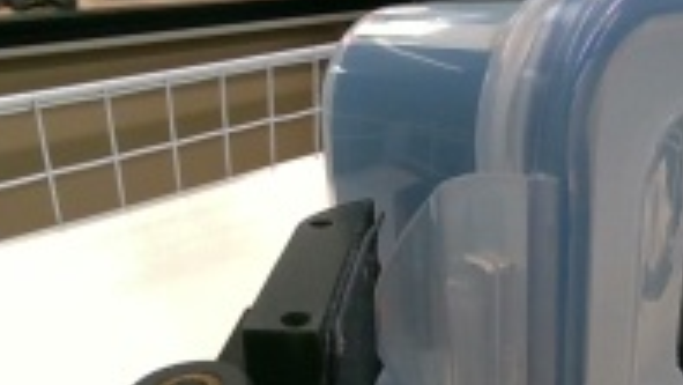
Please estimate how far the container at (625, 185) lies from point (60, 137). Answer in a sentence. Between the container at (625, 185) and point (60, 137), the distance is 1700mm.
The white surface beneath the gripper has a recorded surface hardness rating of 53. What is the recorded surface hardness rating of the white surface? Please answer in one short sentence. The recorded surface hardness rating of the white surface is 53.
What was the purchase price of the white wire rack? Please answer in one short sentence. The price of the wire rack cannot be determined from the photo.
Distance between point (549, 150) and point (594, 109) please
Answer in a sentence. In the real scene, point (549, 150) and point (594, 109) are separated by 7mm, point to point.
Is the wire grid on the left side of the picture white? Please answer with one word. Yes
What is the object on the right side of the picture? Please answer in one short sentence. It is a translucent plastic container with a blue tint.
